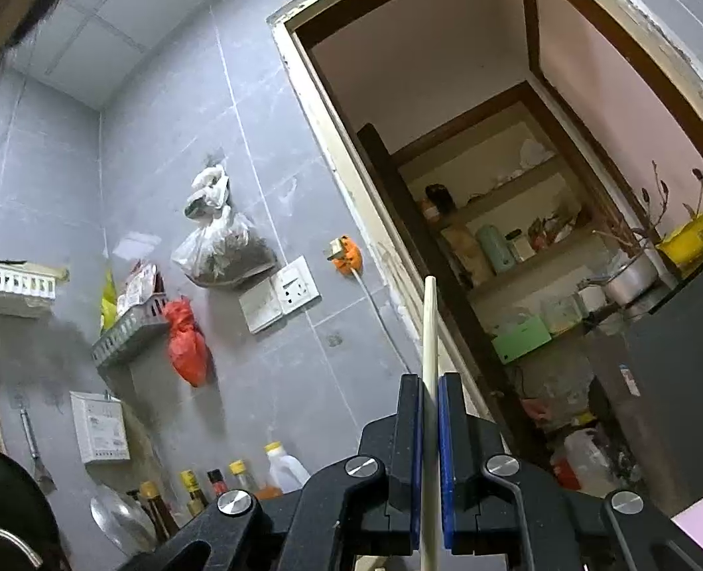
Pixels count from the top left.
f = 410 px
Input: The surface at x=491, y=531 vs the surface at x=325, y=365, which is nearer the lens?
Output: The surface at x=491, y=531 is in front.
Input: How much farther from the viewer is the surface at x=124, y=221 than the surface at x=232, y=160? No need to be exact.
Output: By about 7 inches.
Input: Please verify whether the lens is less than 31 inches from the surface at x=531, y=88.
Output: No.
Input: depth from camera for the surface at x=542, y=344
No need to be exact.
Output: I'd estimate 64 inches.
Input: Estimate depth: the surface at x=512, y=475. No need to be exact.
Output: 3 inches or so.
